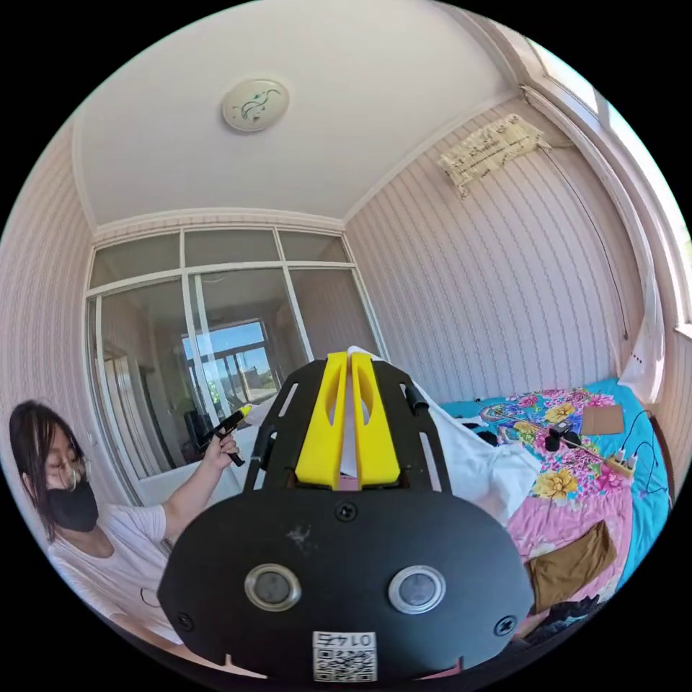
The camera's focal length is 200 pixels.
For this image, determine the depth of point (461, 203). Report lengths in meters. Format: JSON Answer: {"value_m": 1.16}
Camera-to-point (380, 295) range, in meters? Format: JSON Answer: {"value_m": 2.07}
What's the range from the camera to point (468, 355), in meters? Format: JSON Answer: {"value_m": 1.51}
Assess if point (185, 263) is at a larger distance from the camera than point (310, 290). Format: JSON Answer: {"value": false}
